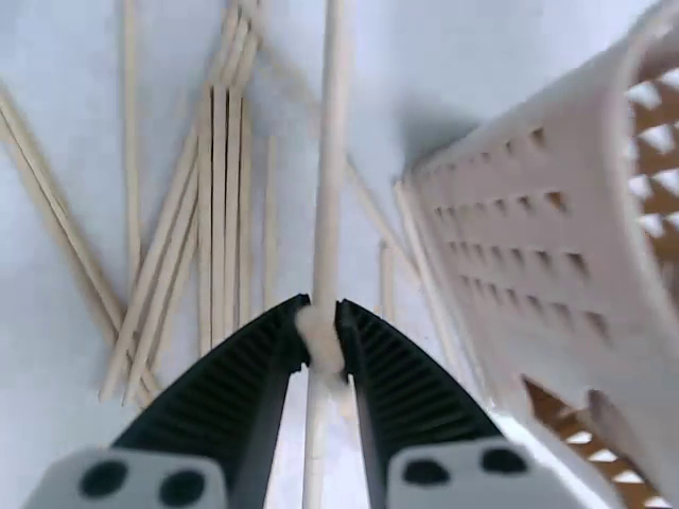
(1) Next: the point at (216, 193) or the point at (590, 420), which is closer to the camera? Tell me briefly.
Solution: The point at (590, 420) is in front.
(2) How far do you reckon the point at (466, 352) is from the point at (80, 106)? Tell me briefly.
Solution: It comes to 21.8 cm.
(3) What is the distance between the point at (216, 193) and the point at (299, 493), measured point to point? Tell me briefly.
Solution: Roughly 15.1 cm in a straight line.
(4) What distance separates the point at (80, 106) from the camera? Tell me briefly.
Solution: 21.7 cm from the camera.
